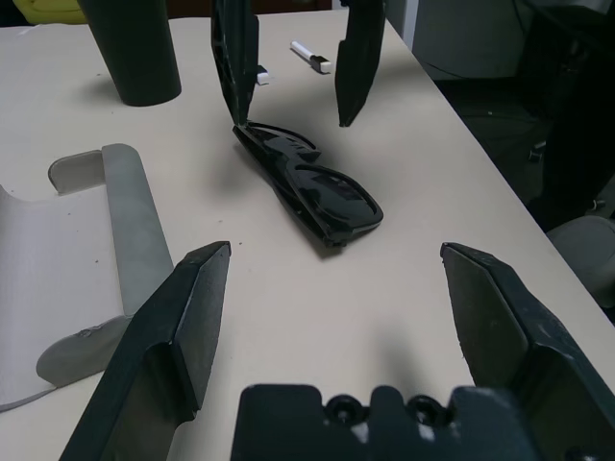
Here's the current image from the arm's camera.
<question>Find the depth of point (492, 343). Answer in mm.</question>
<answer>about 90 mm</answer>
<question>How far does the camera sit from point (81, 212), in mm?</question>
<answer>about 240 mm</answer>
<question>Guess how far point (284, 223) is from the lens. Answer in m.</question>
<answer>about 0.232 m</answer>
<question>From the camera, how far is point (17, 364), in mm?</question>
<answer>about 166 mm</answer>
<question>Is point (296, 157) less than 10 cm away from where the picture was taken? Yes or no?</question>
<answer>no</answer>
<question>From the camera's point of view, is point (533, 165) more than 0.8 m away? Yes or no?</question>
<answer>yes</answer>
